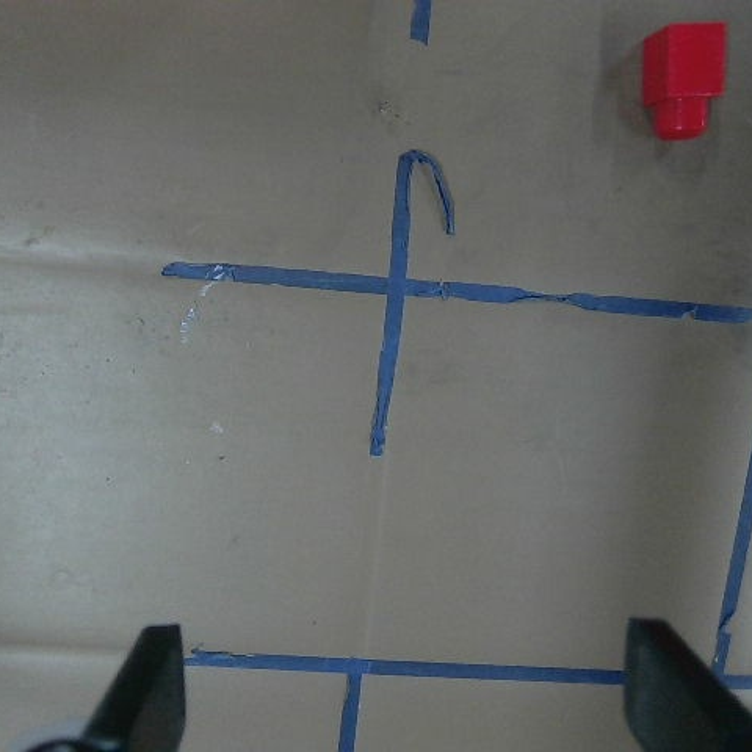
how far forward must the claw go to be level with the red block at pixel (685, 54)
Answer in cm.
It's 25 cm.
How much should the claw move across and up or down to aim at the red block at pixel (685, 54)? Answer in cm.
17 cm right and 20 cm up to line up with the red block at pixel (685, 54).
